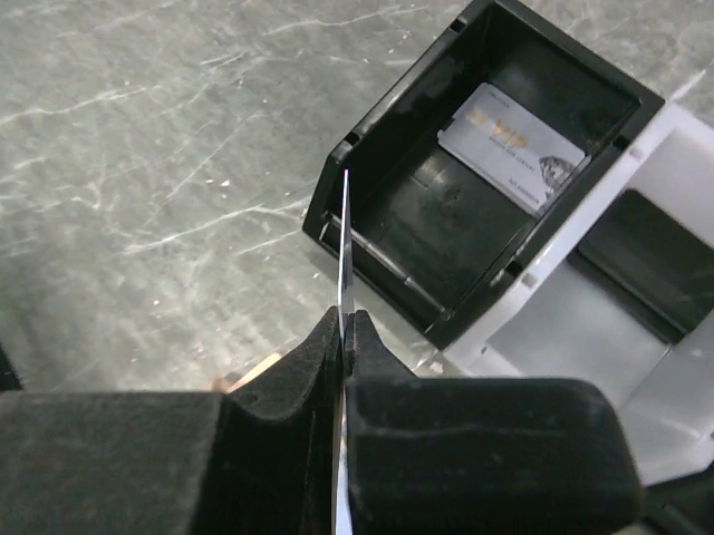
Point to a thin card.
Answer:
(345, 240)

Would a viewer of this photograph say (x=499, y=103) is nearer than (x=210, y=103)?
Yes

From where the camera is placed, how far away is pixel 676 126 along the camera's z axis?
22.8 centimetres

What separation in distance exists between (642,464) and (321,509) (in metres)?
0.225

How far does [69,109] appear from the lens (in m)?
0.357

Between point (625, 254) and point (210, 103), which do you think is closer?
point (625, 254)

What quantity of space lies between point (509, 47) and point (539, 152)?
0.238 ft

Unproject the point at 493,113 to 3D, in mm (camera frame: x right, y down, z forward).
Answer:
(91, -107, 310)

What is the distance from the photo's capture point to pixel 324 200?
26.3cm

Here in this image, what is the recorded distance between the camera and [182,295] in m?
0.322

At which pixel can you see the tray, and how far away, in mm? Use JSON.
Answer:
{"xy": [392, 100], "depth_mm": 246}

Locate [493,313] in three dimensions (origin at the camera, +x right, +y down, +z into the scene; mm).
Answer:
(67, 26, 230)

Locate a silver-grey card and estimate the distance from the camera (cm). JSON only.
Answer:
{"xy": [511, 138], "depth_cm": 30.6}

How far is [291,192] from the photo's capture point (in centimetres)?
32.6

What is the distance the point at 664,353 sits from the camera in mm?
281

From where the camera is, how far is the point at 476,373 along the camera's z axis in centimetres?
25.8

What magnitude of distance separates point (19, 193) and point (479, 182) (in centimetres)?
36.1

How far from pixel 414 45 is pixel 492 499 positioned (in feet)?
1.179

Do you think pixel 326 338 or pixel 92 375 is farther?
pixel 92 375

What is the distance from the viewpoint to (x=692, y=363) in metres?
0.254
